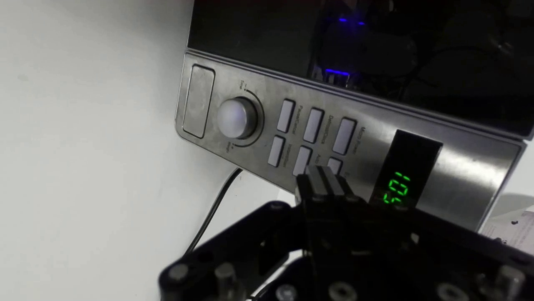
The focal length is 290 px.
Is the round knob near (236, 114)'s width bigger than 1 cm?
Yes.

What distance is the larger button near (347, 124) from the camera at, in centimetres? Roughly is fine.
18 cm.

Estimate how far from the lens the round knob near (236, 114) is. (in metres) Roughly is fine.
0.21 m.

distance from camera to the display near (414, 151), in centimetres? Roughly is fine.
16 cm.

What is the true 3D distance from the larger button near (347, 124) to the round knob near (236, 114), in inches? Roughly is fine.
3 in.

